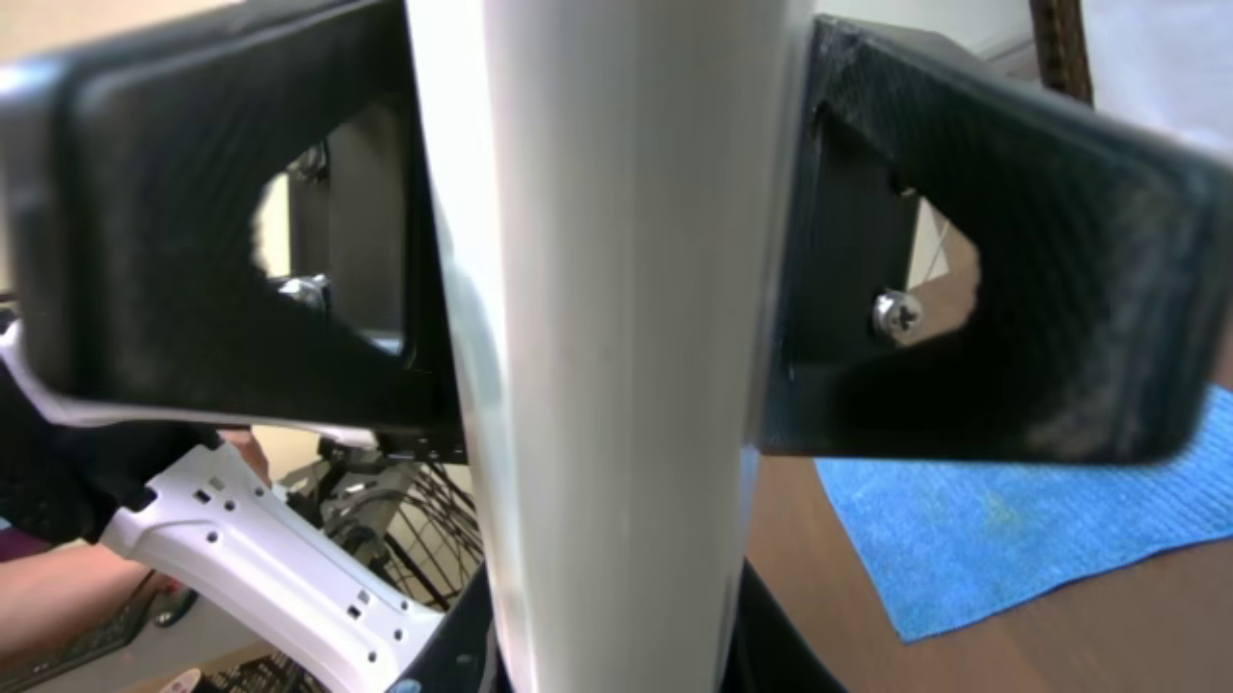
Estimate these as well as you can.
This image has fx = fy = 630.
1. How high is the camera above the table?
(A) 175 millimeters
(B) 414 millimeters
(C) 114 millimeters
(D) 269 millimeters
(B)
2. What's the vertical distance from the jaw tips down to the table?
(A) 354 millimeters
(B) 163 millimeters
(A)
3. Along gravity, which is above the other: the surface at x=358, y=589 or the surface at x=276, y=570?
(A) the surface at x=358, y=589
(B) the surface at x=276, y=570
(B)
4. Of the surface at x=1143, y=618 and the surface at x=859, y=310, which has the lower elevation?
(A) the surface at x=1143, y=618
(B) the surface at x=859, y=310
(A)
